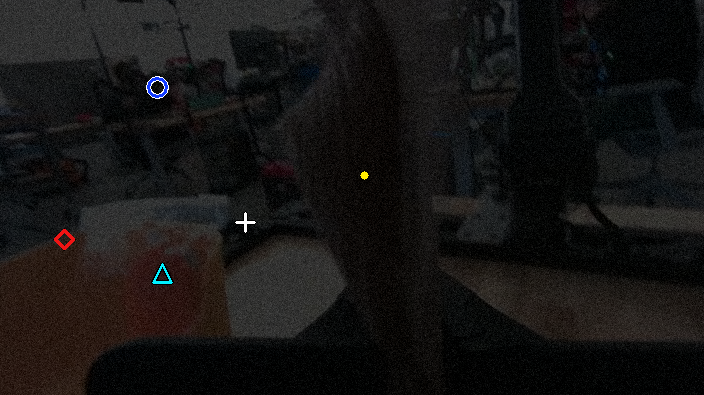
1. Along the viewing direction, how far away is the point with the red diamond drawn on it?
33.6 centimeters.
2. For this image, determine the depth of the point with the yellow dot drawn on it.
6.1 centimeters.
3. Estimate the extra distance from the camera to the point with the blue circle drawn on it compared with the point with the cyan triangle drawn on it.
300.8 centimeters.
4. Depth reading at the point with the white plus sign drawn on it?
56.8 centimeters.
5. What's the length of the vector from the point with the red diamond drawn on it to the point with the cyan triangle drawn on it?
10.7 centimeters.
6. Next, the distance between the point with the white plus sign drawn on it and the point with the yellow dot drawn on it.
53.4 centimeters.
